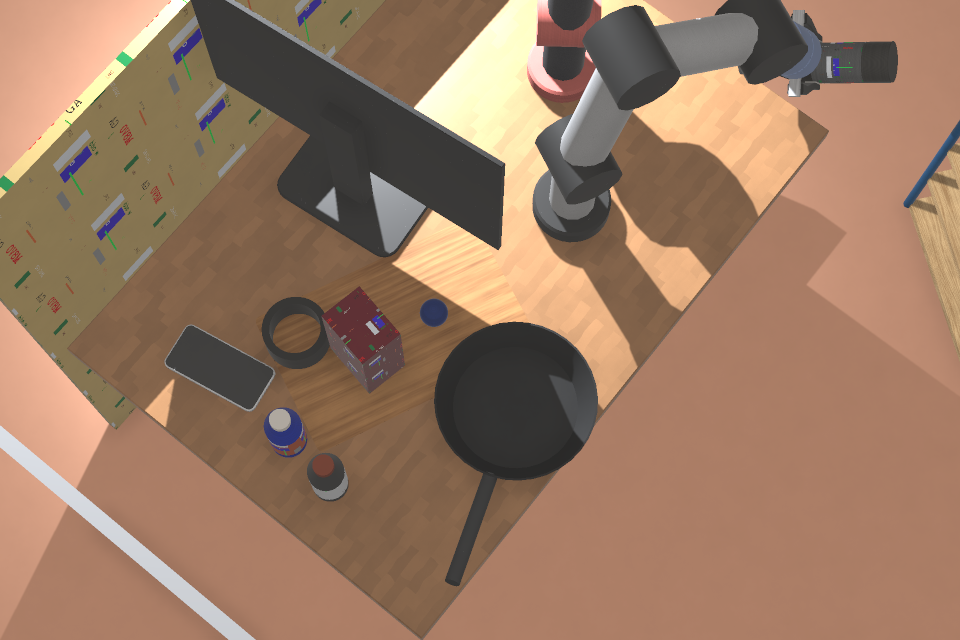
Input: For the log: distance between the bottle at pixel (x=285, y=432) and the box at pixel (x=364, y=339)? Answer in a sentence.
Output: It comes to 0.17 m.
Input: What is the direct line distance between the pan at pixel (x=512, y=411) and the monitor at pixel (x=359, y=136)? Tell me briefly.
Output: Best guess: 0.47 m.
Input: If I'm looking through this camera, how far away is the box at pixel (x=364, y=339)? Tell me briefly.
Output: Somewhere near 2.31 m.
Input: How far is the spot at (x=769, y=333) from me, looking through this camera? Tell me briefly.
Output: Roughly 3.27 m.
